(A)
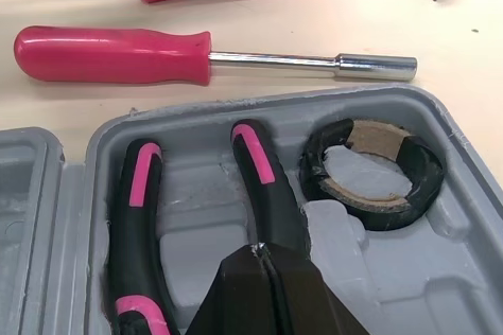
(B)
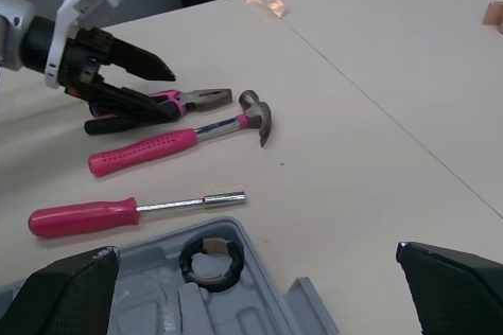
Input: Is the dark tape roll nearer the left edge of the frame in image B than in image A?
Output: yes
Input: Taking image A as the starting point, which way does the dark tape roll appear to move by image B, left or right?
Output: left
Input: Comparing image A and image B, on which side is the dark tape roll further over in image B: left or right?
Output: left
